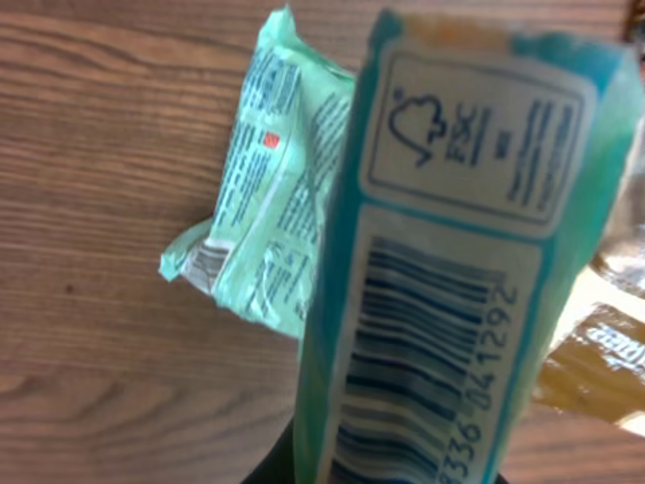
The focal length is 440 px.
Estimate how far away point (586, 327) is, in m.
0.19
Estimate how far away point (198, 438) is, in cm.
22.1
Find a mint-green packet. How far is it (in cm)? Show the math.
Pixel: (242, 256)
Edges: (226, 307), (333, 63)
Apparent size = √((333 - 226)² + (307 - 63)²) = 266 px
Physical size ≈ 10.7 cm
Distance = focal length · physical size / apparent size = 440 · 10.7 / 266 = 17.7 cm
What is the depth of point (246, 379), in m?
0.22
